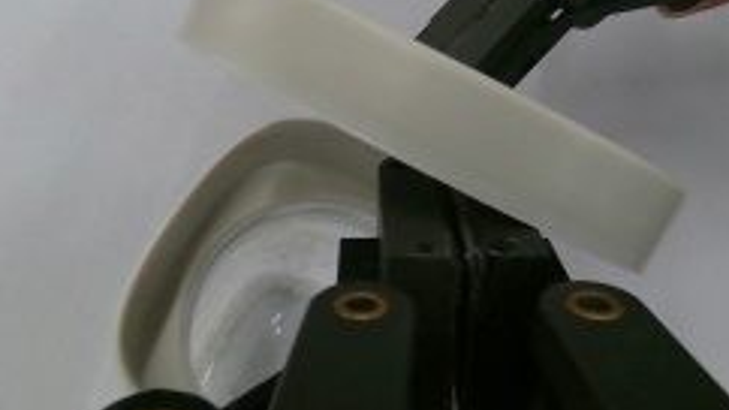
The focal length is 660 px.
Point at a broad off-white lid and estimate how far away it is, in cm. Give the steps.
Pixel: (426, 110)
Edges: (405, 162), (454, 65)
Apparent size = √((454 − 405)² + (162 − 65)²) = 109 px
Actual size ≈ 1.5 cm
Distance = focal length × actual size ÷ apparent size = 660 × 1.5 ÷ 109 = 9.1 cm
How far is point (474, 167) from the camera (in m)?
0.091
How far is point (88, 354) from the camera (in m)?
0.214
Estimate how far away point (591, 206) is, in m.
0.089
